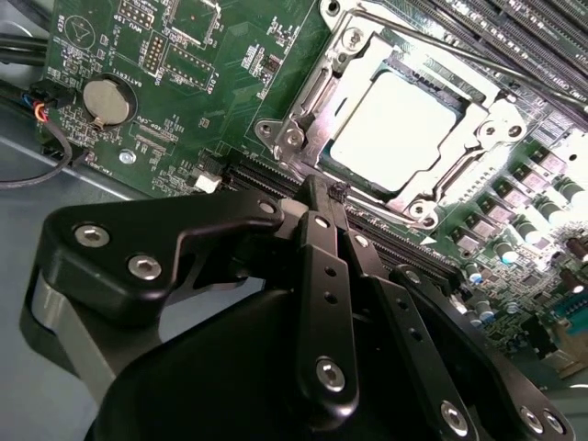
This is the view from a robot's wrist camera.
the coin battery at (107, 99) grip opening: 2 centimeters
